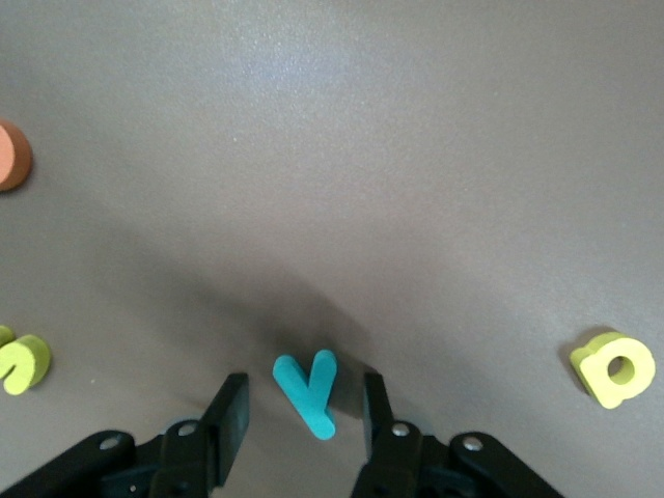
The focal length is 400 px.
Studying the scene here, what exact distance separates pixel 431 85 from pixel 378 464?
0.121 m

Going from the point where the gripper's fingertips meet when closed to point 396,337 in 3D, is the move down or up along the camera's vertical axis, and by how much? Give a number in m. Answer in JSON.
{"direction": "up", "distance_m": 0.026}

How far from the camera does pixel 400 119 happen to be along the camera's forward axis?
0.142 m

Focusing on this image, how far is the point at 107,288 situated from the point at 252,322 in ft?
0.183

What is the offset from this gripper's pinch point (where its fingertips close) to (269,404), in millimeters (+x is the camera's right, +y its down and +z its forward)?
(-15, 1, -7)

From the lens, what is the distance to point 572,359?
15.5 cm

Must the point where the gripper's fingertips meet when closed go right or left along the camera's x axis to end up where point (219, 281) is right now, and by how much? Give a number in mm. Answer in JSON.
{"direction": "left", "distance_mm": 32}

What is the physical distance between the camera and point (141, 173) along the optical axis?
14.4cm

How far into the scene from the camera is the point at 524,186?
146mm

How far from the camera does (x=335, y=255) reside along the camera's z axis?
0.149m

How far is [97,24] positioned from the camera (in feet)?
0.448

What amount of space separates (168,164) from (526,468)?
144mm

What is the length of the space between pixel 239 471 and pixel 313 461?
0.100 feet

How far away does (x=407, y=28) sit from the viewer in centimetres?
13.8

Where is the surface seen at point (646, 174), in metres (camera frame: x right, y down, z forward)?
(0.115, -0.028, 0.146)

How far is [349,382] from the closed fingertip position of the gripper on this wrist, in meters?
0.020

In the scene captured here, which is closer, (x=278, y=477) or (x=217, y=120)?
(x=217, y=120)

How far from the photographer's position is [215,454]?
12.0cm

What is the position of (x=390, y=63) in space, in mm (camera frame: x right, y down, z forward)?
(20, -65, 139)

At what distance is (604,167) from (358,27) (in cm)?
10.2

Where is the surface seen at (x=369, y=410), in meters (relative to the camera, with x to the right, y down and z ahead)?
(0.011, 0.052, 0.130)

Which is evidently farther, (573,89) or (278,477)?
(278,477)

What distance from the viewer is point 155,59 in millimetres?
138

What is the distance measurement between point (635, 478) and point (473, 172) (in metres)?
0.144
